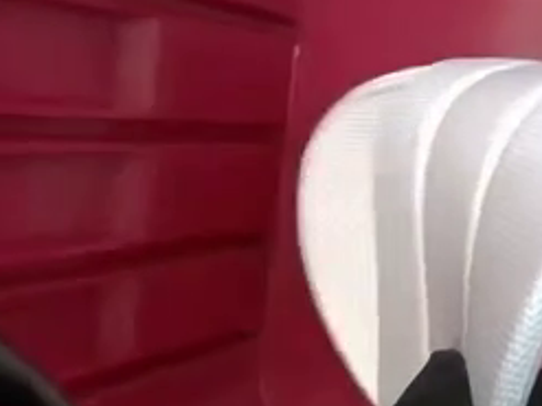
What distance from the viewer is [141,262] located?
19.7cm

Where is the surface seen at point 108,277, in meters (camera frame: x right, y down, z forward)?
(-0.040, 0.019, 0.191)

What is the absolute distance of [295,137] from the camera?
229 millimetres

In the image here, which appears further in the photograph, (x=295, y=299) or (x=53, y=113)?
(x=295, y=299)

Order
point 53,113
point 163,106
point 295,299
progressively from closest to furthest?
point 53,113, point 163,106, point 295,299

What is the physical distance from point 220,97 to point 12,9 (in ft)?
0.20

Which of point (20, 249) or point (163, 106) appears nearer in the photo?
point (20, 249)

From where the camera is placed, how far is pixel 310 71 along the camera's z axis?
0.734 feet

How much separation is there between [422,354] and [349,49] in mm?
119

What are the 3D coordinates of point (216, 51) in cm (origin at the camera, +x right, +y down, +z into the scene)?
(-1.4, -4.1, 20.3)

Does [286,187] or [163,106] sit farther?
[286,187]

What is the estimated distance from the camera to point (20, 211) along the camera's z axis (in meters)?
0.17

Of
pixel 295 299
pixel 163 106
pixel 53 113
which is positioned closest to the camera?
pixel 53 113

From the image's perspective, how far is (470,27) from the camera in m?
0.19

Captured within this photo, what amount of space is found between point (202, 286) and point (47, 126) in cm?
6.6

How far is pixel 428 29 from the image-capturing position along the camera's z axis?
7.81 inches

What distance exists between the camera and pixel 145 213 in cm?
19.6

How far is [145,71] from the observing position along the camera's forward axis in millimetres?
188

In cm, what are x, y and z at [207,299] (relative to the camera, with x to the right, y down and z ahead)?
(-1.8, 2.9, 21.7)

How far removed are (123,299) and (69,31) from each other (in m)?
0.07

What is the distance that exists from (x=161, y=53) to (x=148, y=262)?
5.4 cm

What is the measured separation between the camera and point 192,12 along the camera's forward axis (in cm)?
19.5
